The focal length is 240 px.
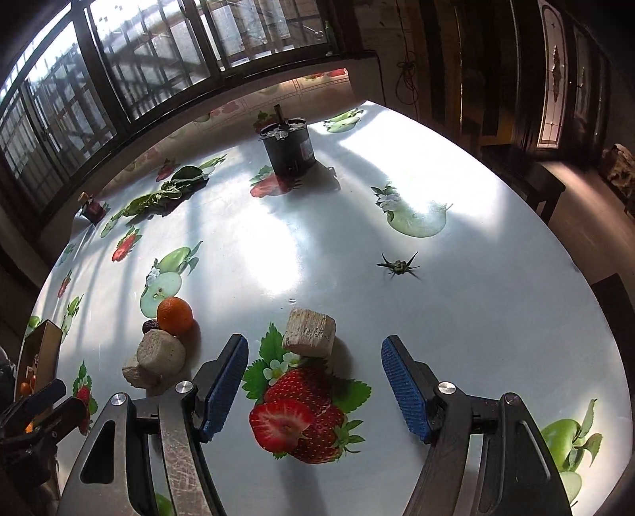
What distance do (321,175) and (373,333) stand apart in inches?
7.92

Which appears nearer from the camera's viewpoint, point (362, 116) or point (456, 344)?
point (456, 344)

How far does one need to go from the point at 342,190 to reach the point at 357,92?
1093mm

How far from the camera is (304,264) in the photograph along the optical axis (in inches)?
7.59

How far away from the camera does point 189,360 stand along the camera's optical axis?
0.163m

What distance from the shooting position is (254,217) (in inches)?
9.83

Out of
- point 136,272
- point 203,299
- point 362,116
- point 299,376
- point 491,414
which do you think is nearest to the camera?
point 491,414

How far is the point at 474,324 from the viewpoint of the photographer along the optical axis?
12.7cm

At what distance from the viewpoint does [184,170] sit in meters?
0.345

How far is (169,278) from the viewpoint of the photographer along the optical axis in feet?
0.739

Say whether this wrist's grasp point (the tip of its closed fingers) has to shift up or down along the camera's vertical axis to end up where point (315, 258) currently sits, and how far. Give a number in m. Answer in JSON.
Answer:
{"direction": "up", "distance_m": 0.048}

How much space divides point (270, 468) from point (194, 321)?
13.0 centimetres

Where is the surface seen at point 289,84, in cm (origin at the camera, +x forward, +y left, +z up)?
(40.1, 5.1, 40.3)

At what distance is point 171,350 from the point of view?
0.149m

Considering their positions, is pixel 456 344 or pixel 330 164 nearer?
pixel 456 344

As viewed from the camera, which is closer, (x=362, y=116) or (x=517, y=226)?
(x=517, y=226)

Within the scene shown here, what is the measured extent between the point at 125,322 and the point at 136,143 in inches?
48.06

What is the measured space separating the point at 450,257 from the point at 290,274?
123 millimetres

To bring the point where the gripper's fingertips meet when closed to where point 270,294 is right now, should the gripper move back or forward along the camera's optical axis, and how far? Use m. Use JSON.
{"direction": "forward", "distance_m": 0.053}

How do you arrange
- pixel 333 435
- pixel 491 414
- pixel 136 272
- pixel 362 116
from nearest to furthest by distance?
1. pixel 491 414
2. pixel 333 435
3. pixel 136 272
4. pixel 362 116

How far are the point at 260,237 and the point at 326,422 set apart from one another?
0.556ft

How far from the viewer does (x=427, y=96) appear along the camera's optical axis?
909 millimetres

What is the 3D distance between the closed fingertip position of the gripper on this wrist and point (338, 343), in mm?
24

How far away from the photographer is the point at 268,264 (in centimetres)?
20.2

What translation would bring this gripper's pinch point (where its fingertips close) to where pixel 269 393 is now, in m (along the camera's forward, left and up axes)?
(0.007, 0.028, -0.037)

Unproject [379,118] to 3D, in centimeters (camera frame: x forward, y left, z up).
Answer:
(30.2, -9.9, 23.3)

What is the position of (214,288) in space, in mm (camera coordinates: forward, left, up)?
(201, 86, -13)
